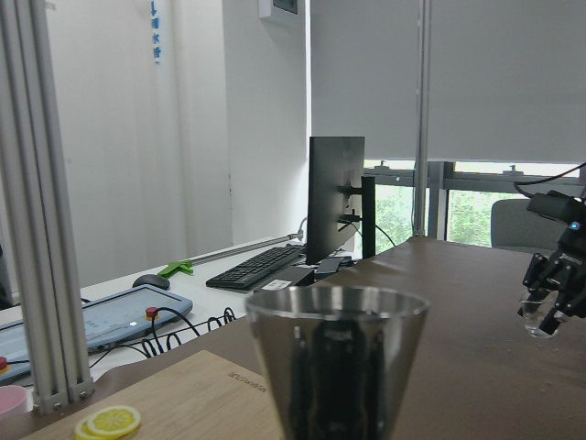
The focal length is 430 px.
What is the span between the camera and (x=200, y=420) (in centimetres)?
49.8

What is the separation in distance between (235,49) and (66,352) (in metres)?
2.248

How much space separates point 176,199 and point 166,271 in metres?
1.390

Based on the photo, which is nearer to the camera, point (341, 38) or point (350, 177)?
point (350, 177)

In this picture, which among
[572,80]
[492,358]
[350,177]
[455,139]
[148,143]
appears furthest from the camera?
[148,143]

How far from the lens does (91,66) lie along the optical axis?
2504mm

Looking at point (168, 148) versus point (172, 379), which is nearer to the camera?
point (172, 379)

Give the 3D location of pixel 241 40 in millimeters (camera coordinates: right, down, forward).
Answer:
(-306, -1064, 2495)

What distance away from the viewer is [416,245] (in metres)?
1.381

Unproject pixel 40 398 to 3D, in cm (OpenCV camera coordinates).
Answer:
(-31.1, 21.6, 52.1)

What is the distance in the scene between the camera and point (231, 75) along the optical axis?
2452 millimetres

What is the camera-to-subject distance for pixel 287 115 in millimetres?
2880

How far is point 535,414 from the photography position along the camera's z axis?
53.7 cm

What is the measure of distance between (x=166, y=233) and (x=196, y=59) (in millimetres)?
1103

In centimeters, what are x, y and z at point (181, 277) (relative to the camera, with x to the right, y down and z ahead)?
(-35.8, 17.5, 136.3)

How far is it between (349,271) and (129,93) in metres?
2.204

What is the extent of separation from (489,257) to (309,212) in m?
0.594

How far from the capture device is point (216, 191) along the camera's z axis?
256.7 cm

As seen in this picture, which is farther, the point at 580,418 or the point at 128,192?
the point at 128,192

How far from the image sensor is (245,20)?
2.508 m

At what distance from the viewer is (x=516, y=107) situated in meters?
2.307

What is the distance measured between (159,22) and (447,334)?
2.488m

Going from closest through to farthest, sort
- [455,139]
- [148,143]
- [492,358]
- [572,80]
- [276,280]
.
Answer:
[492,358] → [276,280] → [572,80] → [455,139] → [148,143]
